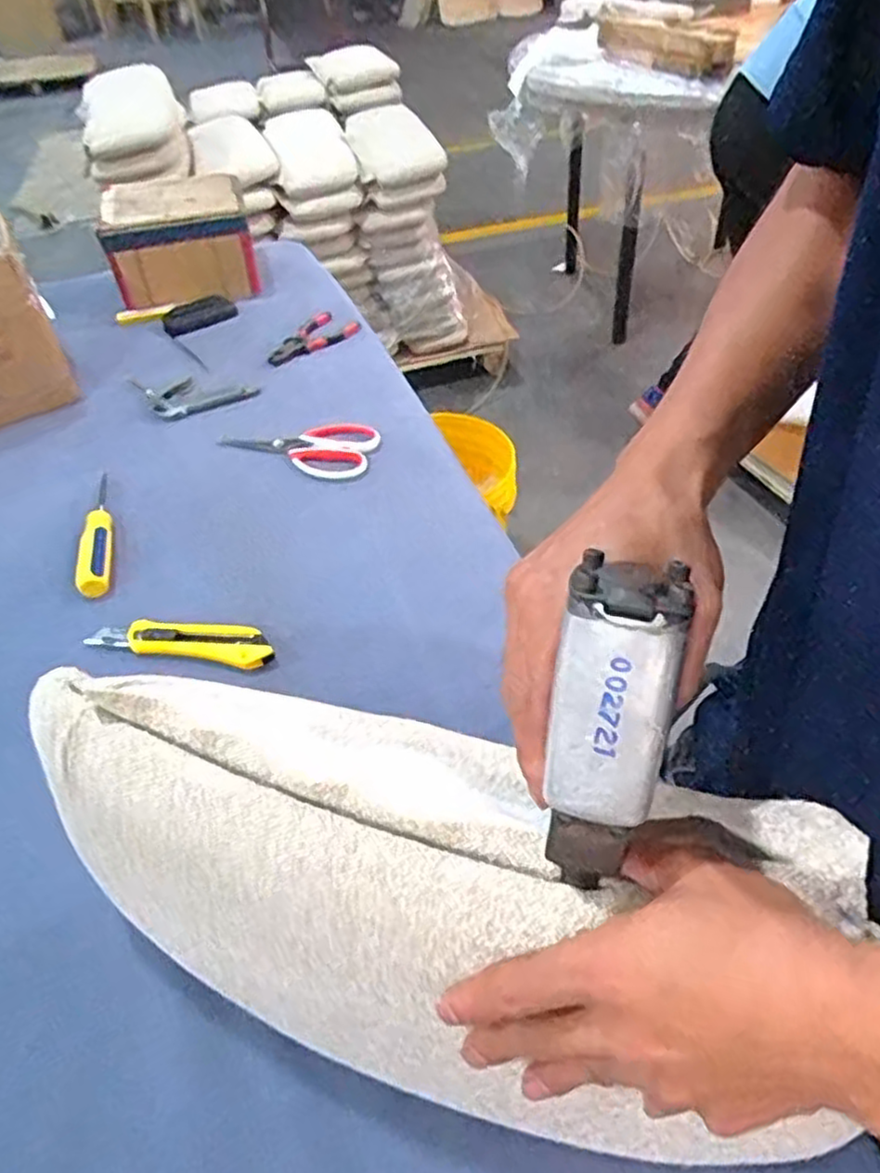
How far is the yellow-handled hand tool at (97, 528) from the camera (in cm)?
76.7
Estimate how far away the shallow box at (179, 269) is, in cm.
112.4
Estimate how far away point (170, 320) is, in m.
1.10
